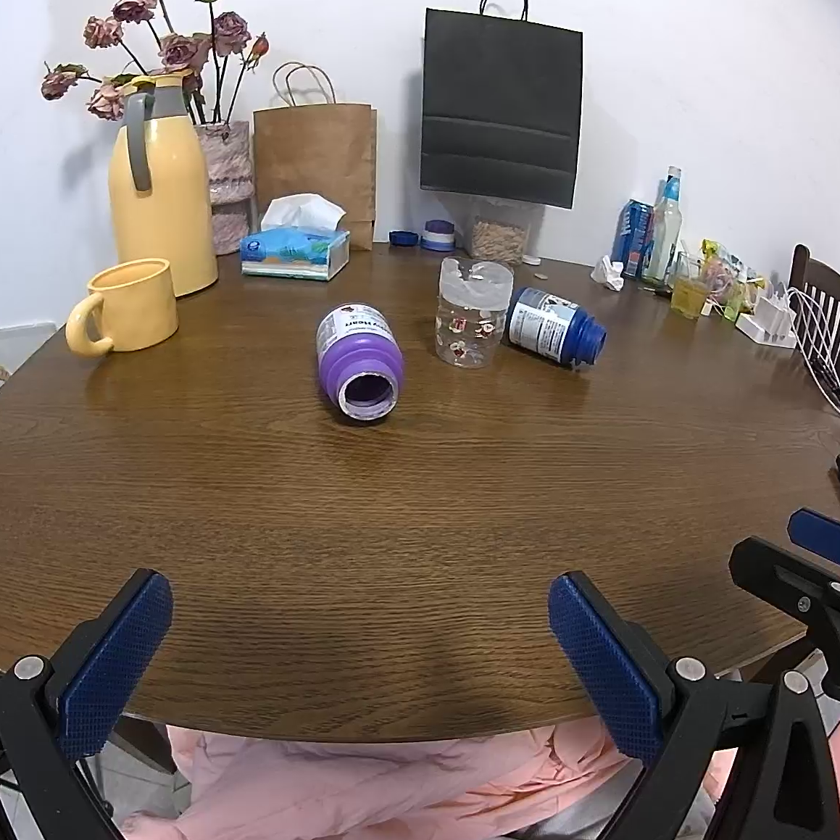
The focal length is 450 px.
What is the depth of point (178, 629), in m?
0.201
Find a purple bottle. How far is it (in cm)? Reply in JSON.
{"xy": [359, 356], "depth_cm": 30.3}
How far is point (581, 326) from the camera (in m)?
0.383
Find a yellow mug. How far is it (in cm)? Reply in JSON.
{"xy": [130, 298], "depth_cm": 39.0}
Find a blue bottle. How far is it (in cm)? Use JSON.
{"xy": [544, 324], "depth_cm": 39.5}
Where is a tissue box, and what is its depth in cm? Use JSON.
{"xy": [279, 252], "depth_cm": 56.3}
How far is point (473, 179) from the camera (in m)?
0.596
